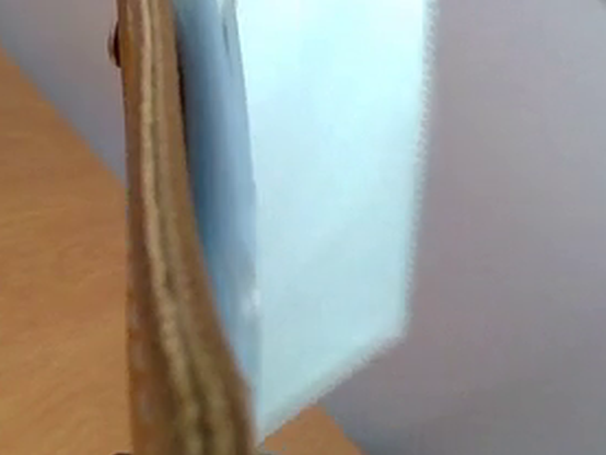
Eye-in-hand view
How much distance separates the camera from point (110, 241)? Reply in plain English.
The camera is separated from point (110, 241) by 28.0 in.
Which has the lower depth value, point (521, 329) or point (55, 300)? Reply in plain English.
Depth-wise, of point (521, 329) and point (55, 300), the nearer is point (55, 300).
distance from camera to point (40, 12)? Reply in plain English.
Point (40, 12) appears at a camera distance of 33.4 in.
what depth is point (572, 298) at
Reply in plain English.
Relative to the camera, point (572, 298) sits at a depth of 30.1 in.
